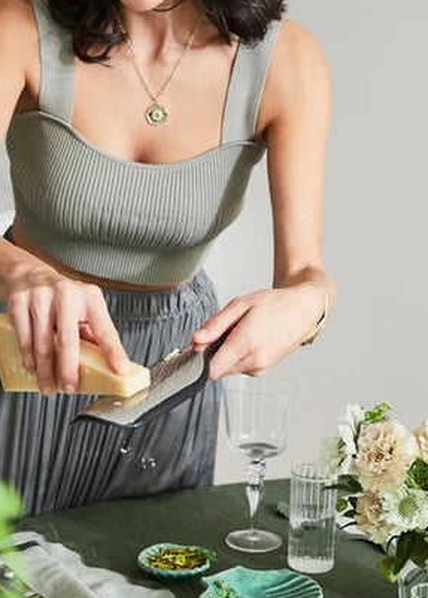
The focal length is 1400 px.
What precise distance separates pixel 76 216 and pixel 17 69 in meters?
0.24

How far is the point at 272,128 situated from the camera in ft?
7.05

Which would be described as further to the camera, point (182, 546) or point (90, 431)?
point (90, 431)

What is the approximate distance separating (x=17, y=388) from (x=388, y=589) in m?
0.50

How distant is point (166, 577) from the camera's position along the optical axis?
1.64 meters

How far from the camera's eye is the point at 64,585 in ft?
5.09

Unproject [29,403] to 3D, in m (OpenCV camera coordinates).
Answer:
(-0.28, 0.16, 2.12)

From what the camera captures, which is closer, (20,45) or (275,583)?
(275,583)

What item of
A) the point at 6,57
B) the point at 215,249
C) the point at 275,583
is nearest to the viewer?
the point at 275,583

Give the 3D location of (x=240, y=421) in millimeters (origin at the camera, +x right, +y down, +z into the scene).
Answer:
(34, 154, 1765)

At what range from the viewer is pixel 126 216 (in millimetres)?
2111

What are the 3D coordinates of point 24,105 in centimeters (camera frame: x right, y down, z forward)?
(-29, -29, 212)

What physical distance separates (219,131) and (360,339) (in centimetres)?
153

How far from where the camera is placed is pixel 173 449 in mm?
2083

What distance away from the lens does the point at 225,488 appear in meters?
1.99

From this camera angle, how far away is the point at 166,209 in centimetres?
212

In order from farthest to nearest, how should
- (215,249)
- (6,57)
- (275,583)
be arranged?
(215,249)
(6,57)
(275,583)

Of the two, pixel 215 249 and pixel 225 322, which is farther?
pixel 215 249

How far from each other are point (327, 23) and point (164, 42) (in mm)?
1430

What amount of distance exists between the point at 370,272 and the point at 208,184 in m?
1.45

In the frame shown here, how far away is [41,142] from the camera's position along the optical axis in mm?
2109

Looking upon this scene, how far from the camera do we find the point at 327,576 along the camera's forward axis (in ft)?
5.54

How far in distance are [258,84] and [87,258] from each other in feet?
1.23
